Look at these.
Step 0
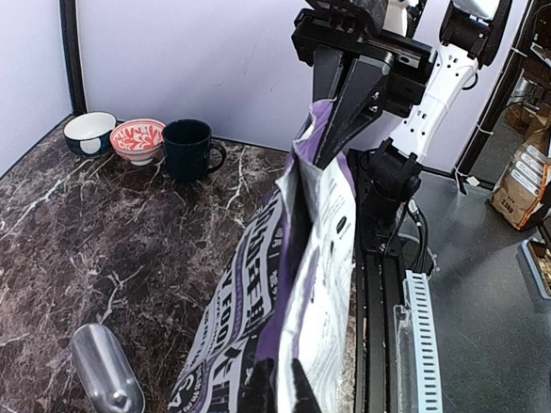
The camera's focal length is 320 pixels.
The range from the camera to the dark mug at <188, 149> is 52.2cm.
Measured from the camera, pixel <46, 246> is 41.7cm away.
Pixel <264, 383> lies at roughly 7.5cm from the camera.
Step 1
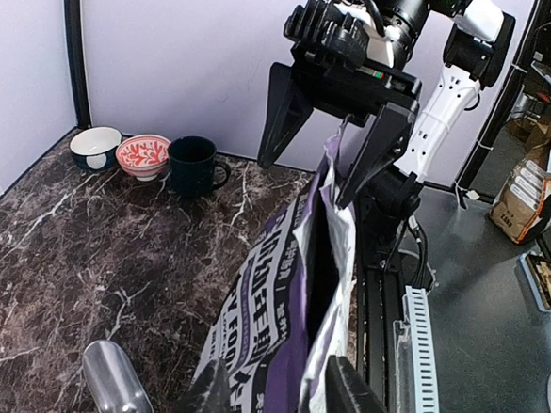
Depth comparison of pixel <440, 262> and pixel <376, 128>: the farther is pixel <440, 262>.
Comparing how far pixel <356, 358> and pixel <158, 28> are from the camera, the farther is pixel <158, 28>.
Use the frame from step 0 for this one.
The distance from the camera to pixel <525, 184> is 57.7cm.
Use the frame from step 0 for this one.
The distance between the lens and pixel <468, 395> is 34.2cm.
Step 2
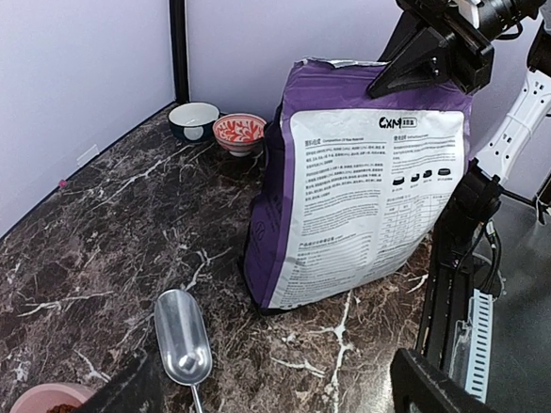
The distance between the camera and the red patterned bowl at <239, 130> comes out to 69.5cm.
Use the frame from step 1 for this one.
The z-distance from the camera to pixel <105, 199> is 54.7cm.
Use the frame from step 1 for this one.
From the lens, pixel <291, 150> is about 77.0cm away.
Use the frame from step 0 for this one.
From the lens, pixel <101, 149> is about 55.7cm away.
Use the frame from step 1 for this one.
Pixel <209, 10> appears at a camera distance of 57.4cm.
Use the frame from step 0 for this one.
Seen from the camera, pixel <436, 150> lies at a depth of 71.4cm.
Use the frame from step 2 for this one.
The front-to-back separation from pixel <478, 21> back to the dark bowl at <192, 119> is 46.8cm.
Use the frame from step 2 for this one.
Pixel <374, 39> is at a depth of 59.7cm.
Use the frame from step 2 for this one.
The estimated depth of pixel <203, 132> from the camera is 64.8cm.
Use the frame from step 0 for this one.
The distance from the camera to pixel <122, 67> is 67.4cm.
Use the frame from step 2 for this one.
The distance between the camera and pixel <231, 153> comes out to 67.5cm.
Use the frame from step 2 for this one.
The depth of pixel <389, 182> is 31.7cm.
